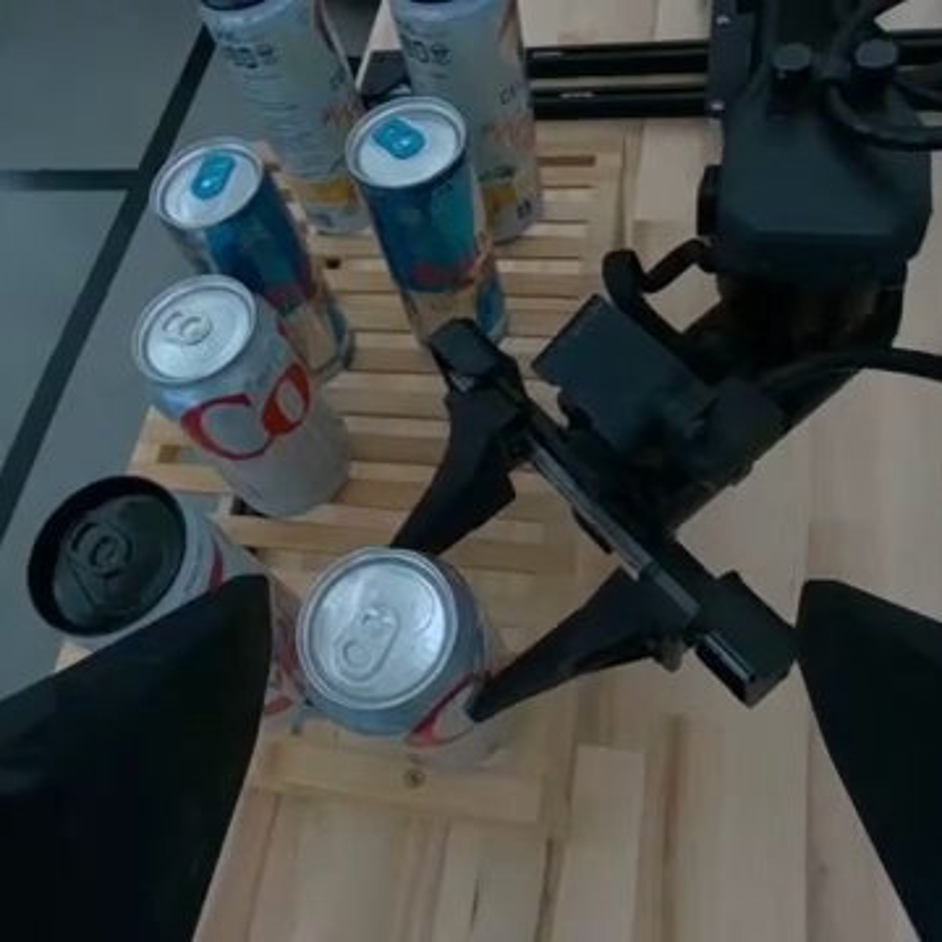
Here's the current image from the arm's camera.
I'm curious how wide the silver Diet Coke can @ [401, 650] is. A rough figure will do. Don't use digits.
six centimetres
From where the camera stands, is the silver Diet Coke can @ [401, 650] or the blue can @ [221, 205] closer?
the silver Diet Coke can
